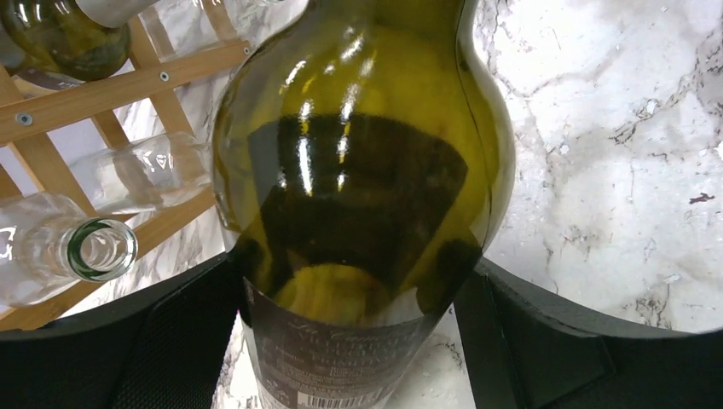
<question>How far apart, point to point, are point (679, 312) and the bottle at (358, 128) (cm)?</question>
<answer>~18.5 cm</answer>
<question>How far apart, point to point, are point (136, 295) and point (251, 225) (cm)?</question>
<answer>~3.9 cm</answer>
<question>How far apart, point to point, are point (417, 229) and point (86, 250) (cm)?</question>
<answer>~16.3 cm</answer>
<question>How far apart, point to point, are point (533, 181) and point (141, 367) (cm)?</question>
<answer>~20.6 cm</answer>
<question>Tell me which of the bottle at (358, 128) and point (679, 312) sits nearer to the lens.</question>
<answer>the bottle at (358, 128)</answer>
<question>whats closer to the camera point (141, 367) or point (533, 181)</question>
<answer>point (141, 367)</answer>
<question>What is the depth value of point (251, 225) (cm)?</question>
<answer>~8.7 cm</answer>
